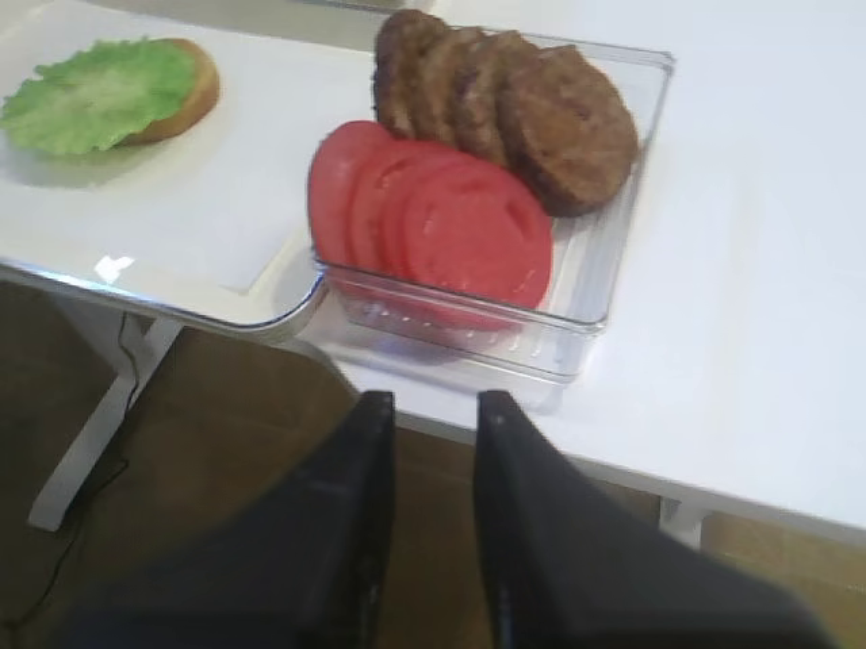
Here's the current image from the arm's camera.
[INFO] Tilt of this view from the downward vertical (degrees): 34
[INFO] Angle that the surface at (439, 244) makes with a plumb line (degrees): 52
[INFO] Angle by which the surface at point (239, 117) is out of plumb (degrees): 90
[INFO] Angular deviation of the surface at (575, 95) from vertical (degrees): 50
